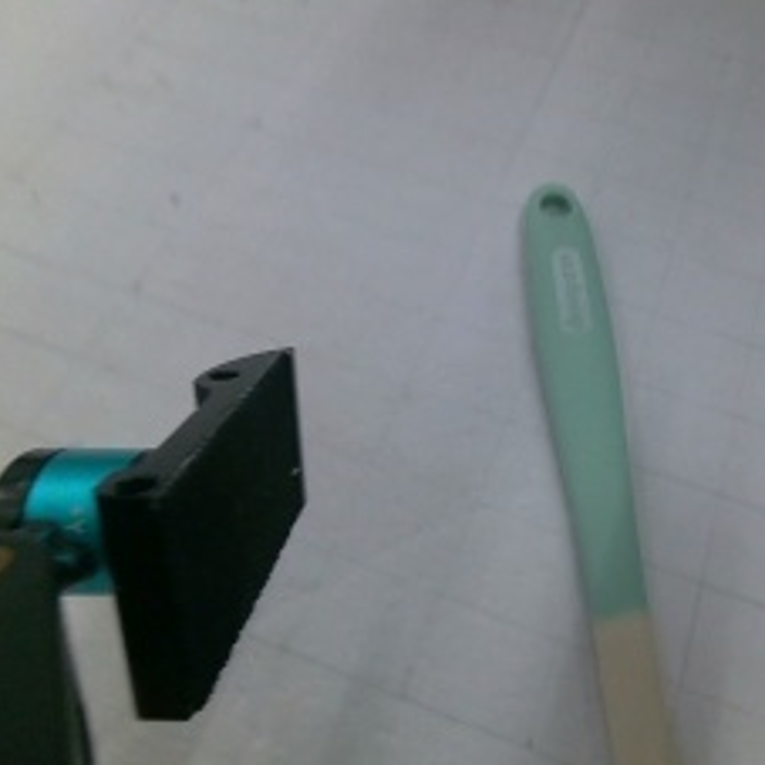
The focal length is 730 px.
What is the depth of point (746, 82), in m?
0.221
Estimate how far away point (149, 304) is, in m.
0.173
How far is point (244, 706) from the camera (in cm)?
13.3
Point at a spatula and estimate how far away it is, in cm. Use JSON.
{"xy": [584, 399], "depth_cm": 16.0}
